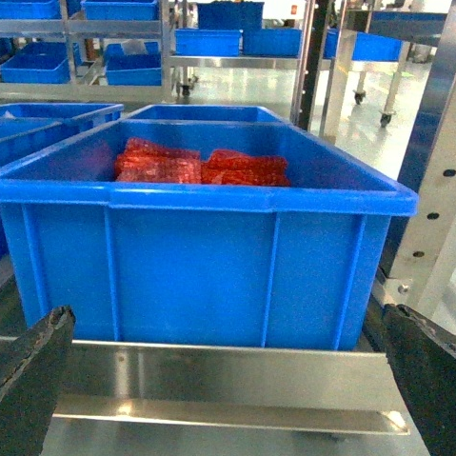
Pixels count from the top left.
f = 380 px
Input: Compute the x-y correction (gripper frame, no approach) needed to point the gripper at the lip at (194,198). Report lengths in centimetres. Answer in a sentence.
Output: The sideways and vertical offset from the gripper's axis to the lip at (194,198) is 0.9cm to the left and 5.2cm down.
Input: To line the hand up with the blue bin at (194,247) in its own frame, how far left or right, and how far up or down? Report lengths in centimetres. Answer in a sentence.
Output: The alignment correction needed for the blue bin at (194,247) in gripper coordinates is 0.9cm to the left and 9.8cm down.
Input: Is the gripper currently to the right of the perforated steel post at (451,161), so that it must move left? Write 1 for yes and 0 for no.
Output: 0
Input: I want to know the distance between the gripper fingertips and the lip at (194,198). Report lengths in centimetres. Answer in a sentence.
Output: The distance from the fingertips to the lip at (194,198) is 19.9cm.
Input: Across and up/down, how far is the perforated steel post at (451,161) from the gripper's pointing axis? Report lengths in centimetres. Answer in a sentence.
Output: The sideways and vertical offset from the gripper's axis to the perforated steel post at (451,161) is 25.0cm to the right and 5.7cm down.
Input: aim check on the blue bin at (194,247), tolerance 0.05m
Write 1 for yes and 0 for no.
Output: 0
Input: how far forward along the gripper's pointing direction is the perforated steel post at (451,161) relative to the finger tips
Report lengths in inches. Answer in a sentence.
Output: The forward distance from the fingertips along the gripper's pointing direction to the perforated steel post at (451,161) is 11.8in.
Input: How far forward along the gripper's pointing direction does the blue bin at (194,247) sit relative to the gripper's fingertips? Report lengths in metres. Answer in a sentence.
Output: The forward distance from the fingertips along the gripper's pointing direction to the blue bin at (194,247) is 0.196m.
